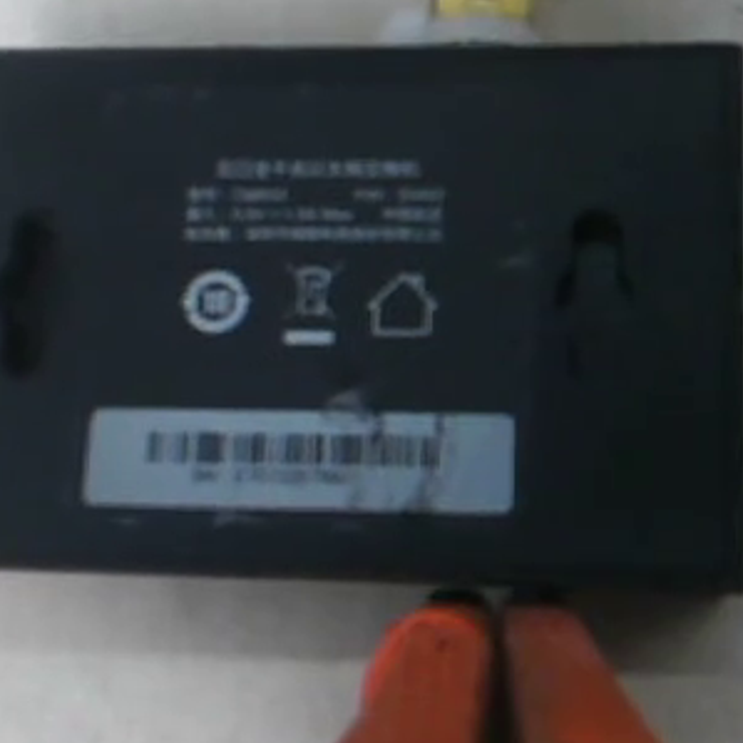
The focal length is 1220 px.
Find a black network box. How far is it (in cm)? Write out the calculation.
Location: (254, 311)
Opposite edges: (306, 50), (306, 575)
Size in the image = 575 - 50 = 525 px
Physical size ≈ 4.8 cm
Depth = focal length · physical size / size in the image = 1220 · 4.8 / 525 = 11.2 cm
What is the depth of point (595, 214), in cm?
10.7
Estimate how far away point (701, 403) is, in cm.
10.3
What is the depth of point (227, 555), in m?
0.104
